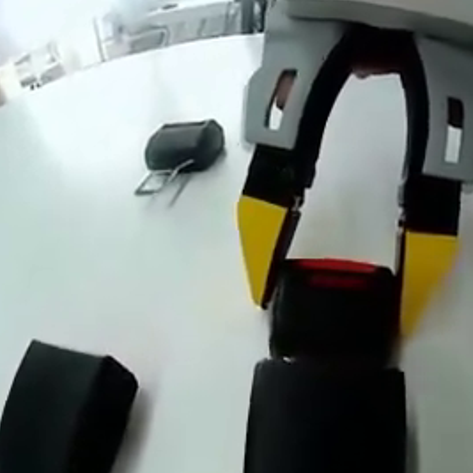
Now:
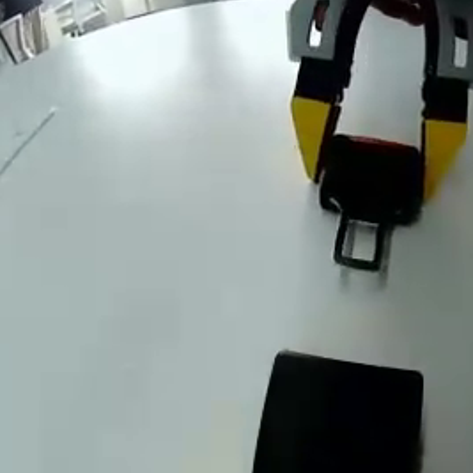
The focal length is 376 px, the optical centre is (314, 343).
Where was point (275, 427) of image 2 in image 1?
moved
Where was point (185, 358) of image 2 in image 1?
[8, 353]
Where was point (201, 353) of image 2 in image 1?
[18, 348]
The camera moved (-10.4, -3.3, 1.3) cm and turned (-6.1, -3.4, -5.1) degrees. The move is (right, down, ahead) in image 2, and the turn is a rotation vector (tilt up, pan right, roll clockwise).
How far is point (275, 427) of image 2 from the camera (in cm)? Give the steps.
In image 1: it moved, so can't triangulate
Estimated depth: about 11.1 cm
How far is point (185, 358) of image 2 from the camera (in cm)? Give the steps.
In image 1: (8, 353)
Lens distortion: too large to triangulate
Estimated depth: about 15.2 cm
